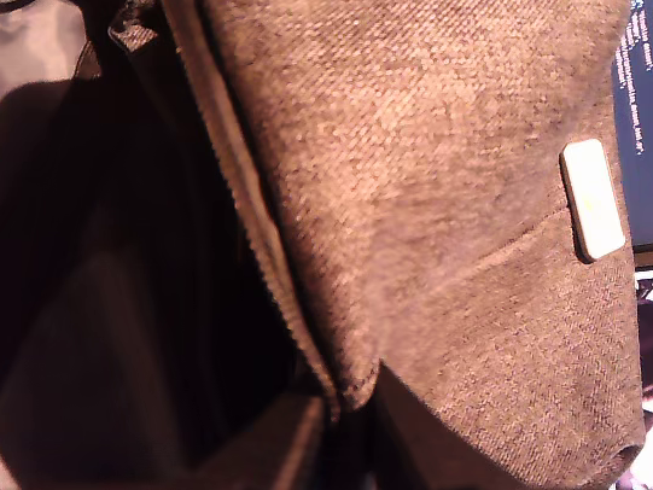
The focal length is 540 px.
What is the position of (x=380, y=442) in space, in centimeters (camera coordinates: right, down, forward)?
(1.1, 3.8, 10.5)

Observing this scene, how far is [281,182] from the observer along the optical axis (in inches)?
4.00

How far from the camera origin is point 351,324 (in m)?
0.11

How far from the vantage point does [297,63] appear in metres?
0.11

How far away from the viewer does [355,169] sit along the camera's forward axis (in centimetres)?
11.3

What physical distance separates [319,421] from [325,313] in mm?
21

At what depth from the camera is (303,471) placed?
93mm

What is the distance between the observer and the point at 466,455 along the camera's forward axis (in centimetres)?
8.5

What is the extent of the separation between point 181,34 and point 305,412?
0.07m

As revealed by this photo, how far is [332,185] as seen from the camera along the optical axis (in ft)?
0.35

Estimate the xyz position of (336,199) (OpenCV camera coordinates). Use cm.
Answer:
(0.2, -0.9, 10.8)

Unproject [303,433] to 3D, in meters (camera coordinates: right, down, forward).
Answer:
(-0.004, 0.033, 0.093)

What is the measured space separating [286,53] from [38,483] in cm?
15.3

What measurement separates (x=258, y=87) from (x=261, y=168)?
1.5cm

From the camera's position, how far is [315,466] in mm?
103

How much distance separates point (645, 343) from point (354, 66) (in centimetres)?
47.2

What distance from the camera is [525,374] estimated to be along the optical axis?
19.9 centimetres

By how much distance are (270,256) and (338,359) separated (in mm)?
24
